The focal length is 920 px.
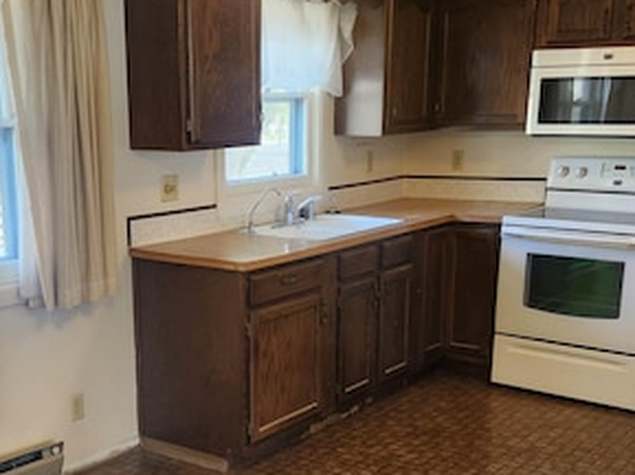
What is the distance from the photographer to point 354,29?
5.06m

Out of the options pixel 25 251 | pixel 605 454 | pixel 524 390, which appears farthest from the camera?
pixel 524 390

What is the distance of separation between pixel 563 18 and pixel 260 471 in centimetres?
281

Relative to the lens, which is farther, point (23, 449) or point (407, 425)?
point (407, 425)

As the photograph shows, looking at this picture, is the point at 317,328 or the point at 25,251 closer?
the point at 25,251

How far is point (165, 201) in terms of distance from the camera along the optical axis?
4043 mm

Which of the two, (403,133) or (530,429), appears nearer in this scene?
(530,429)

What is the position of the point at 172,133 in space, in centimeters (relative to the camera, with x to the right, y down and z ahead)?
(-58, -41, 373)

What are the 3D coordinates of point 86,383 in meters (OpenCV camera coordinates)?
(-0.96, 0.61, 3.76)

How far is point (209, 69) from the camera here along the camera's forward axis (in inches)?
150

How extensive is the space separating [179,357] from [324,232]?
41.2 inches

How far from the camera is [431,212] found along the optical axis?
16.8 feet

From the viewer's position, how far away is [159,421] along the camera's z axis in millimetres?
3937

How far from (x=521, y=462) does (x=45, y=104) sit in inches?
94.3

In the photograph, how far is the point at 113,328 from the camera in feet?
12.7

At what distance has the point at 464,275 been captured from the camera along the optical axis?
5012 millimetres

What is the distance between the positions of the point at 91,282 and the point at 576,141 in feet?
9.67

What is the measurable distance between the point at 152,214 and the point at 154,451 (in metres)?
1.04

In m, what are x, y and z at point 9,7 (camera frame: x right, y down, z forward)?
(-1.08, -0.80, 3.26)

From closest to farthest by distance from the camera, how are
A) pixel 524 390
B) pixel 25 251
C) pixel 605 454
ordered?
pixel 25 251 < pixel 605 454 < pixel 524 390

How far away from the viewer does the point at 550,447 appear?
4.05 m

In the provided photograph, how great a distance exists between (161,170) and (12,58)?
90cm

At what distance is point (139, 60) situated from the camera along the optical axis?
3773 millimetres
